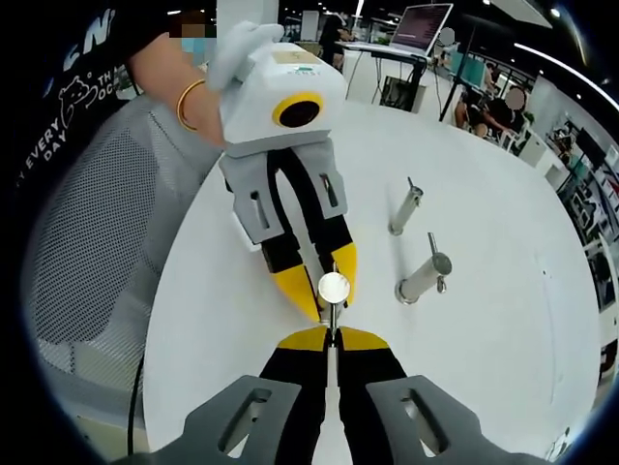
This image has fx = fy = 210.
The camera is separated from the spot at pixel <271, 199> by 5.1 inches.
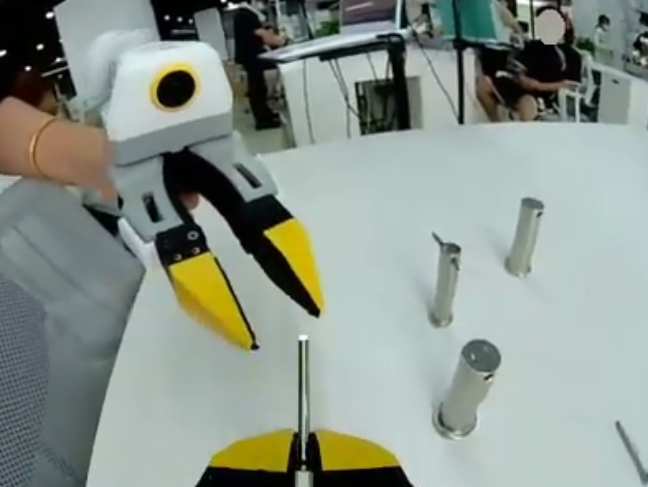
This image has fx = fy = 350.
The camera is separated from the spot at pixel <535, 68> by 73.1 inches.
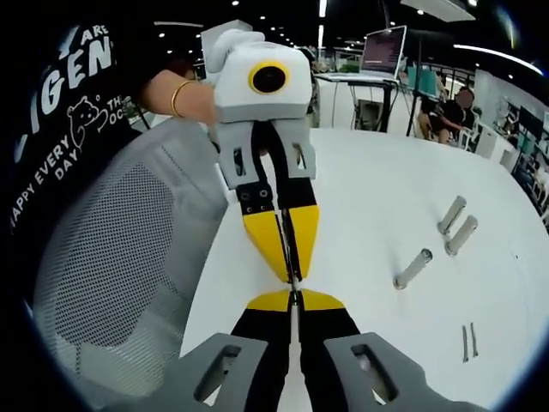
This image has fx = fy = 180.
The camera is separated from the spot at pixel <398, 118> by 61.3 inches.
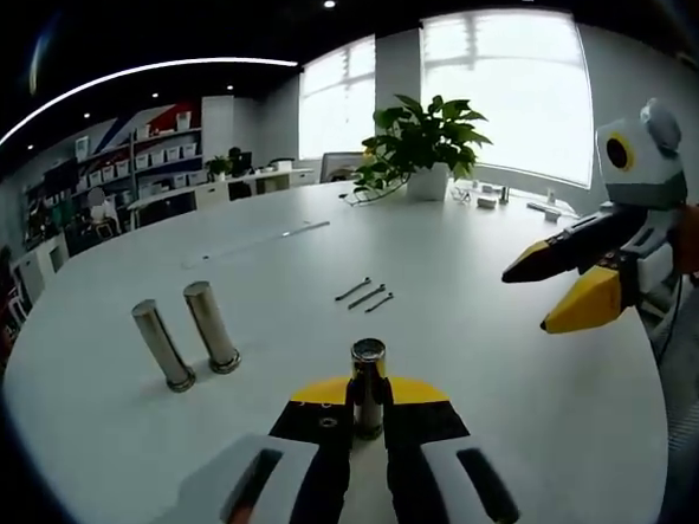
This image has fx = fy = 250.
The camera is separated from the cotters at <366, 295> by 10.0 inches.
